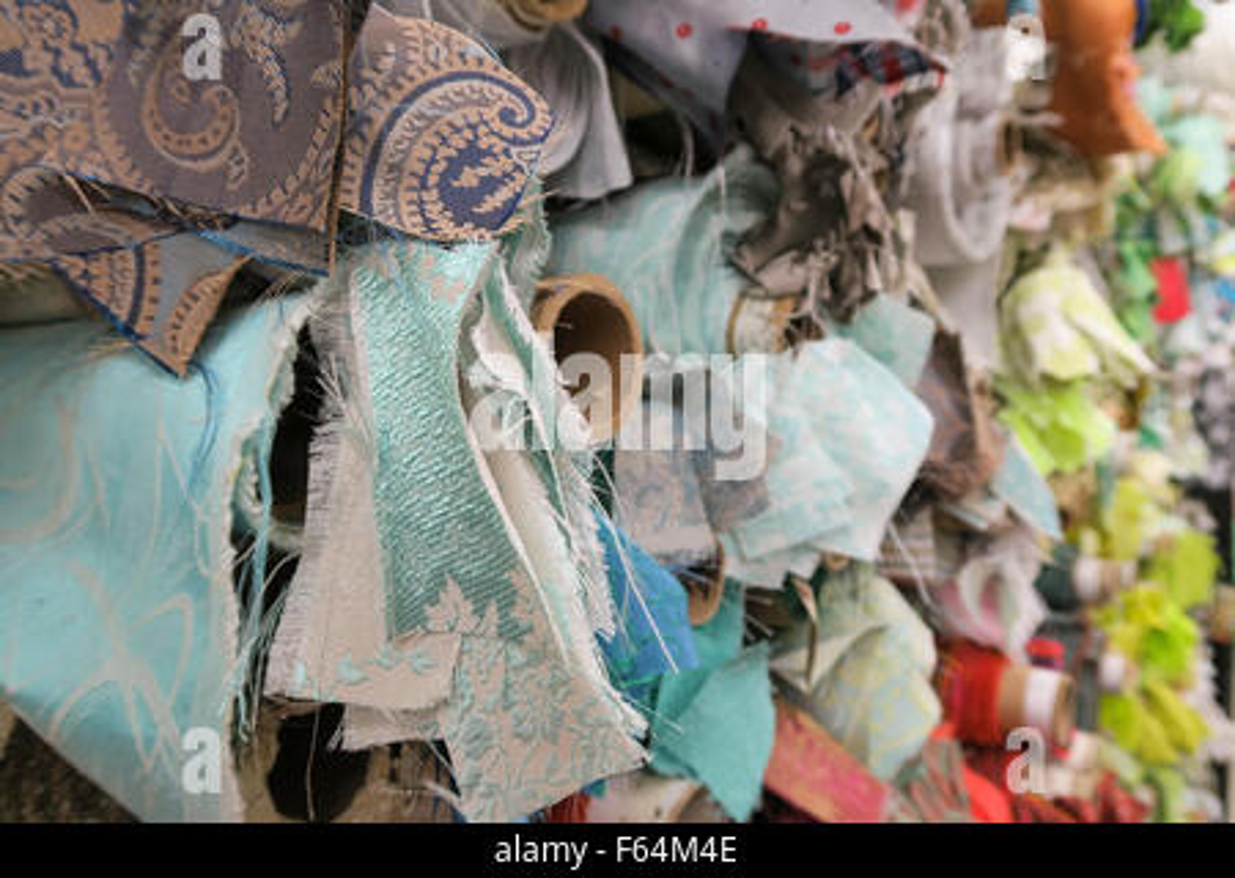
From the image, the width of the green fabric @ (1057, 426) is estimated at 0.105 m.
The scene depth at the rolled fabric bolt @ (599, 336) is 0.474 m.
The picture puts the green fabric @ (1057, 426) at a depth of 0.954 m.
